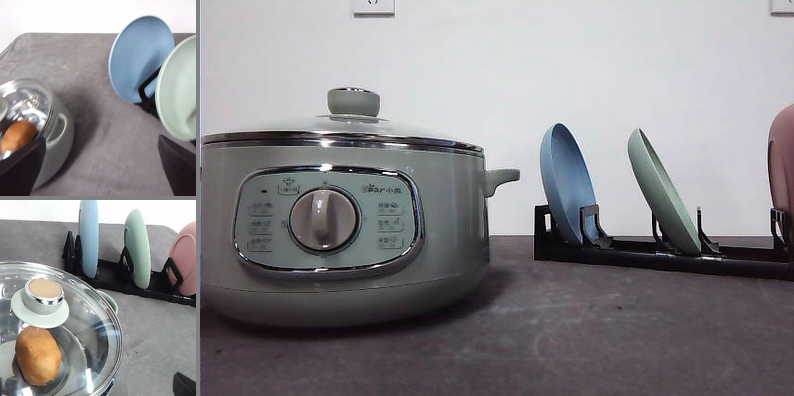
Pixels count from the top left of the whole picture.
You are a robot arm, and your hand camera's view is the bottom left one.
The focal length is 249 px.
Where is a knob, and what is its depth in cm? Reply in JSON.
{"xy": [44, 294], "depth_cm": 28.4}
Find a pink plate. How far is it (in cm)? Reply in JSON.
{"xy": [191, 255], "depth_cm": 65.5}
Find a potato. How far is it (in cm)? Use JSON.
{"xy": [38, 355], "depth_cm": 33.9}
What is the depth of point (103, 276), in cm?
68.8
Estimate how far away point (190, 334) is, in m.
0.653
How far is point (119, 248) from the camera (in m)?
0.859
